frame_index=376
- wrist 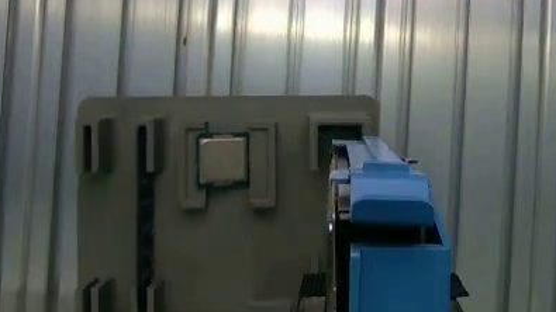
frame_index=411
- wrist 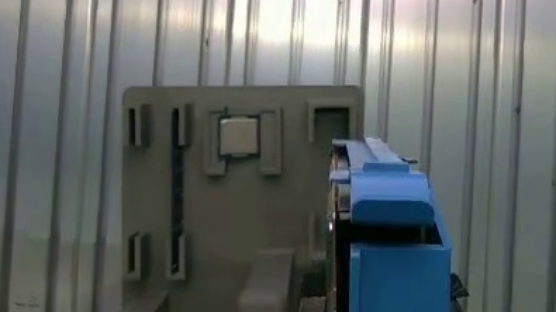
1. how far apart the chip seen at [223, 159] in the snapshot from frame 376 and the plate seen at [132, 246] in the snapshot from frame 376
Straight line: 87 millimeters.
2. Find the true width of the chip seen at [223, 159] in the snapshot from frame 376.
Somewhere near 32 millimeters.
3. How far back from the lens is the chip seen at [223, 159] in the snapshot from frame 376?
377 millimeters or so.
